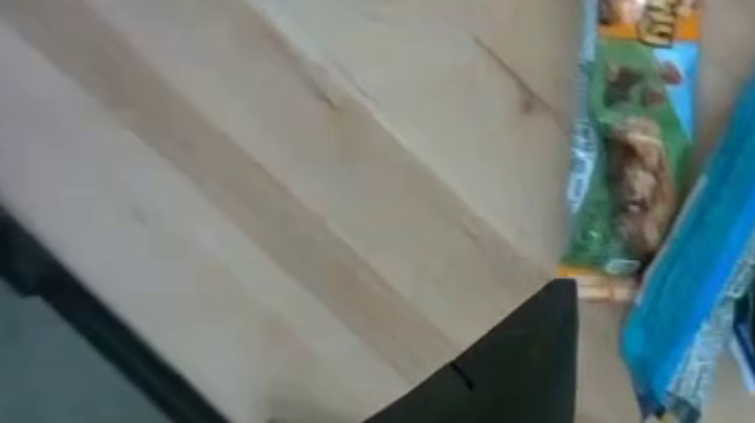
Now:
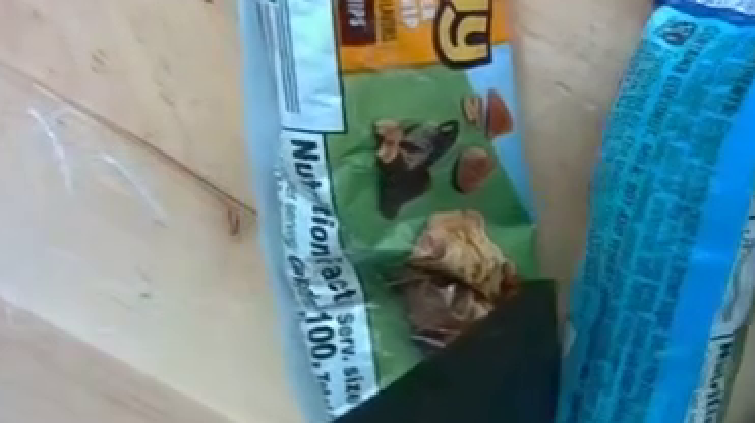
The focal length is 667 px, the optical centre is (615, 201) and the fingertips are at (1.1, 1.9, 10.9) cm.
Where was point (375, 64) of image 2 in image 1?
[610, 35]
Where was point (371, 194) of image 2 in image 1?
[609, 96]
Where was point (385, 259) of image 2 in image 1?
[603, 128]
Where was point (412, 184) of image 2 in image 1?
[620, 95]
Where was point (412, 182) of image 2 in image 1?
[620, 94]
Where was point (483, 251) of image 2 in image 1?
[650, 138]
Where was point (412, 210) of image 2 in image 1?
[618, 107]
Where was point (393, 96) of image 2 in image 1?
[618, 52]
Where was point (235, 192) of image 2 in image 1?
[533, 87]
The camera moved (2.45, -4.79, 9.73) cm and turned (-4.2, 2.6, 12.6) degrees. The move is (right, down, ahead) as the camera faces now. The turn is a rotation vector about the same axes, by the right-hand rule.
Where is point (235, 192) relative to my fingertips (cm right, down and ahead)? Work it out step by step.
In image 1: (533, 87)
Lens distortion: small
Corrected for the turn = (533, 87) rotated by (4.2, -2.6, -12.6) degrees = (472, 60)
Disparity in x = 472 - 235 = 237 px
Pixels from centre = 472 - 615 = -143 px
Depth = (focal length × move right - pixels from centre × move ahead) / disparity = (667 × 2.45 - (-143) × 9.73) / 237 = (1634.15 - (-1391.39)) / 237 = 3025.54 / 237 = 12.8 cm
Right of the camera = (x - centre x) × depth / focal length = (235 - 615) × 12.8 / 667 = -7.3 cm
Down from the camera = (y - centre y) × depth / focal length = (192 - 201) × 12.8 / 667 = -0.2 cm
Offset = (right, down, depth) - fingertips = (-7.3, -0.2, 12.8) - (1.1, 1.9, 10.9) = (-8.4, -2.1, 1.9) cm
If I closed now, would that point be between the fingertips? no
